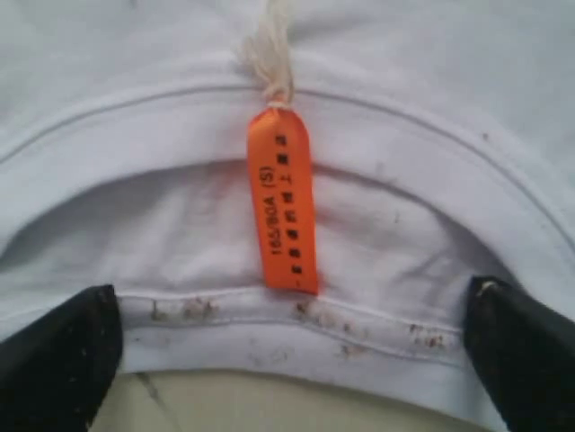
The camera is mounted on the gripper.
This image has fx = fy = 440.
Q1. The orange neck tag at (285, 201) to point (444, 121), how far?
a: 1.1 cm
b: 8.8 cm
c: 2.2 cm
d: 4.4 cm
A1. d

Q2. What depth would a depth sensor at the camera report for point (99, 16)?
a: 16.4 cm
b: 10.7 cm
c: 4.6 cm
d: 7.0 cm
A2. b

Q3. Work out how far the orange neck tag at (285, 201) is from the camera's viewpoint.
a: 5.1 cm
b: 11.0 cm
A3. b

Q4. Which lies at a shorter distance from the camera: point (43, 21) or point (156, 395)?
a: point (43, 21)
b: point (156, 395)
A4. a

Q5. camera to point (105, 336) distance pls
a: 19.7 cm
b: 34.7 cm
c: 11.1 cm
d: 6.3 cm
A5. c

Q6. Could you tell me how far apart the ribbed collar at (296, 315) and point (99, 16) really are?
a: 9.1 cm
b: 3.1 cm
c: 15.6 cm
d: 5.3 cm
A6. a

